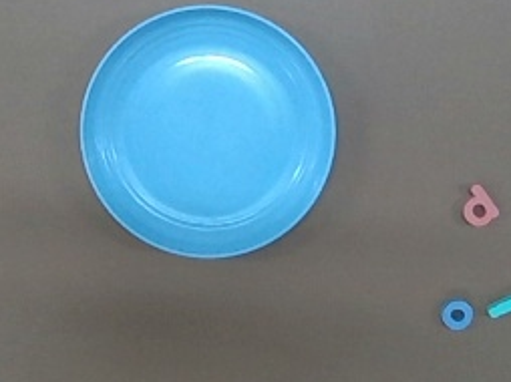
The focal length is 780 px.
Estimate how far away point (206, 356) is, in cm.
65.5
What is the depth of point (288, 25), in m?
0.62
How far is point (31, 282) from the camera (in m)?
0.65
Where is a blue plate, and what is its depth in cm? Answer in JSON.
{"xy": [206, 117], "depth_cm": 62.5}
